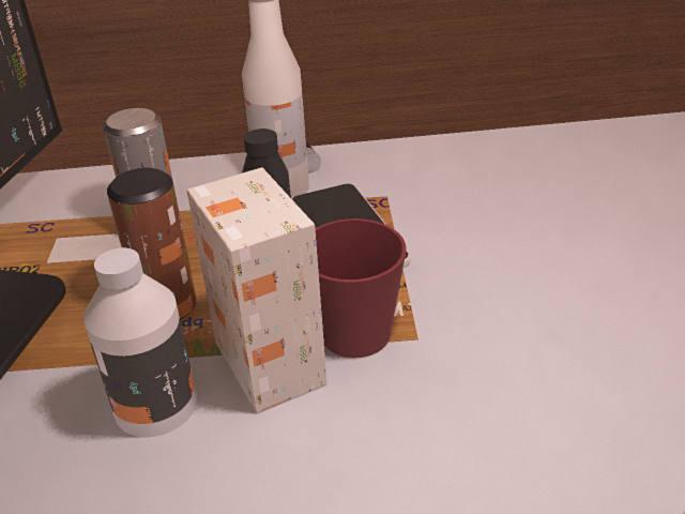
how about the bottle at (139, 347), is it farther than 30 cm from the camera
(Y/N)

Y.

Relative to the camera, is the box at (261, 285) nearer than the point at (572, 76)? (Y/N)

Y.

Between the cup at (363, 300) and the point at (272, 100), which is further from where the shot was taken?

The point at (272, 100).

